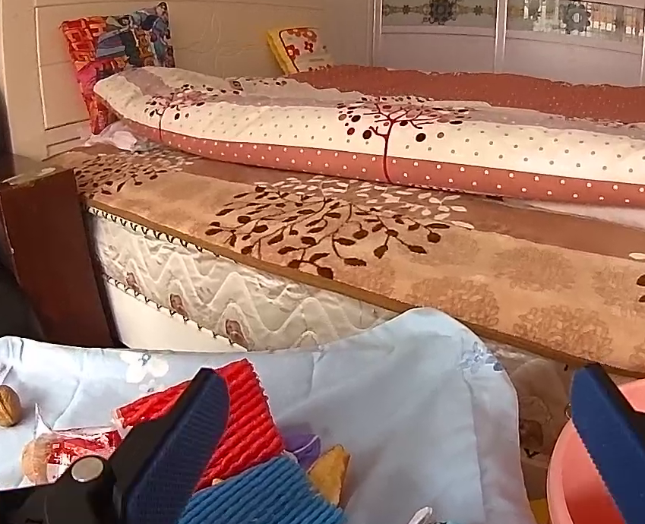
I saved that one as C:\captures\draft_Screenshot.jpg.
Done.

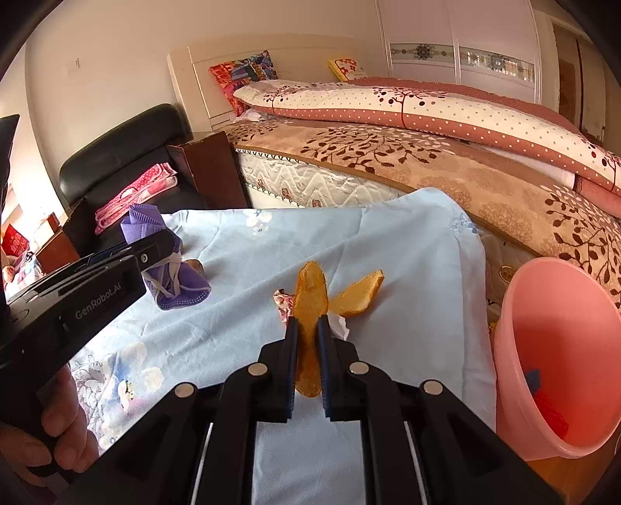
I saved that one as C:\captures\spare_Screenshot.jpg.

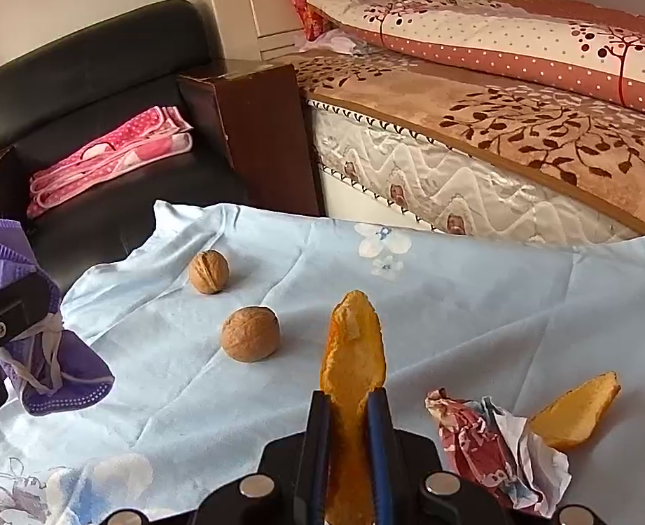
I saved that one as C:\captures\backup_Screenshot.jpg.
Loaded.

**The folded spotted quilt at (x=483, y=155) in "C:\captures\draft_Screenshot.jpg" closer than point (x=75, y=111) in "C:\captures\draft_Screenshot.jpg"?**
yes

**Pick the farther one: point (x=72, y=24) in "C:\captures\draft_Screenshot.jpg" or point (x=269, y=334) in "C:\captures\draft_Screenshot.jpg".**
point (x=72, y=24) in "C:\captures\draft_Screenshot.jpg"

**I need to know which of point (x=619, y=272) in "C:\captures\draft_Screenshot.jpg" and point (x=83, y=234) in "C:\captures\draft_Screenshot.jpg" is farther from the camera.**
point (x=83, y=234) in "C:\captures\draft_Screenshot.jpg"

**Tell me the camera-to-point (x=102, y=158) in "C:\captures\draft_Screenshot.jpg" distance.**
1.125 m

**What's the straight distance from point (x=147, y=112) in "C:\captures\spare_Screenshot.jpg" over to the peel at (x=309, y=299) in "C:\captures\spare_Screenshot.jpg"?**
1.461 m

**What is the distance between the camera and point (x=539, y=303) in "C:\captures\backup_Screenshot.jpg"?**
0.265 m

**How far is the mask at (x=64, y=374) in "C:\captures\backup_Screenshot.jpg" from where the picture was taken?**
0.148 m

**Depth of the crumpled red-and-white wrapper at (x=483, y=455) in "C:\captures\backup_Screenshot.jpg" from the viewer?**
0.179 m

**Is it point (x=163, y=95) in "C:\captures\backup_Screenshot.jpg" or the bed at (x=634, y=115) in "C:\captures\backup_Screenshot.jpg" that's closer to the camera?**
the bed at (x=634, y=115) in "C:\captures\backup_Screenshot.jpg"

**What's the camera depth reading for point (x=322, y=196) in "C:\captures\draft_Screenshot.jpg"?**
0.745 m

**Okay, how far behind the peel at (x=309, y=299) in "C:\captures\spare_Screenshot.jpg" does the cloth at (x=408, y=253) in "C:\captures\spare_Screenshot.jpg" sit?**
0.122 m

